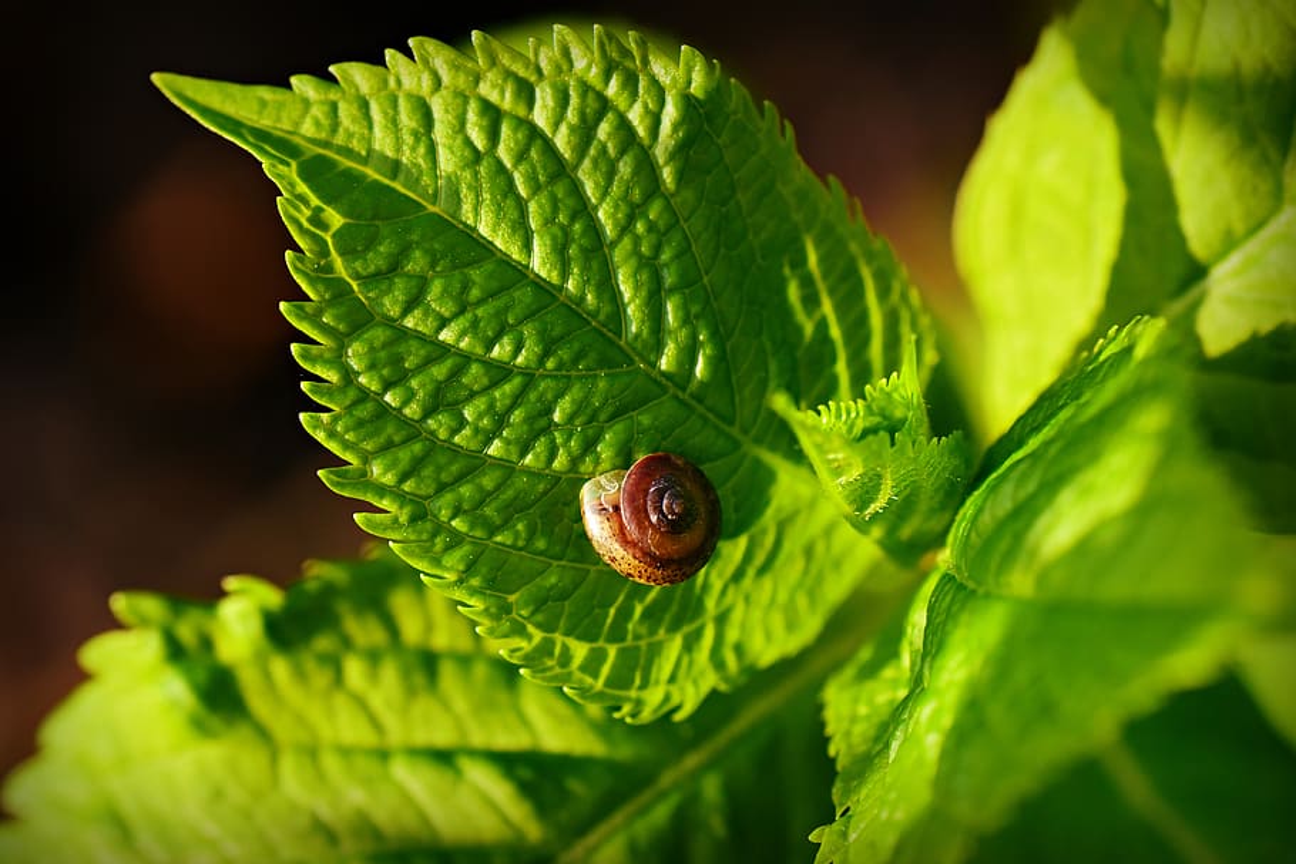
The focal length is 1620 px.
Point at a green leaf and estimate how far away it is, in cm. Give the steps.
Location: (577, 336)
Edges: (372, 69), (805, 644)
Apparent span = √((805 - 372)² + (644 - 69)²) = 720 px
True span ≈ 7.0 cm
Depth = focal length × true span / apparent span = 1620 × 7.0 / 720 = 15.8 cm
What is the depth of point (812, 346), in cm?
17.2
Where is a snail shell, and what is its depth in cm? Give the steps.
Location: (652, 518)
Edges: (581, 508), (719, 528)
Apparent span = √((719 - 581)² + (528 - 508)²) = 139 px
True span ≈ 1.4 cm
Depth = focal length × true span / apparent span = 1620 × 1.4 / 139 = 16.3 cm
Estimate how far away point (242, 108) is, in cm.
14.2
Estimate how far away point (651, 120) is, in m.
0.157
